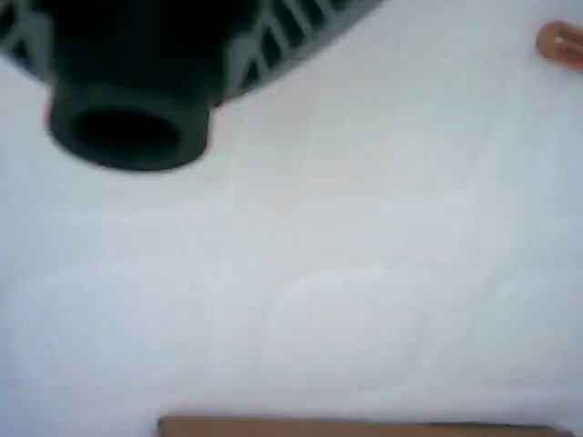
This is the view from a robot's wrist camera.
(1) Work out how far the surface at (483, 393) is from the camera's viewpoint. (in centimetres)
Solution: 15.4cm.
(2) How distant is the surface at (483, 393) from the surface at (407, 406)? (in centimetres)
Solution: 2.8cm.
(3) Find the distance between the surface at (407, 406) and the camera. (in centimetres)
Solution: 15.7cm.
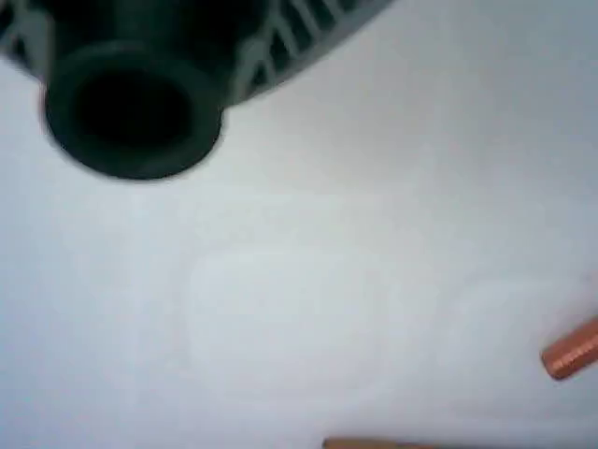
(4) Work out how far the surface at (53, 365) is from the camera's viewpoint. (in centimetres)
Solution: 16.7cm.
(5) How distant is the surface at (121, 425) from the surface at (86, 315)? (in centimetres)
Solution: 4.4cm.
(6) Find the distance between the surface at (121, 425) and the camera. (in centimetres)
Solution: 16.5cm.
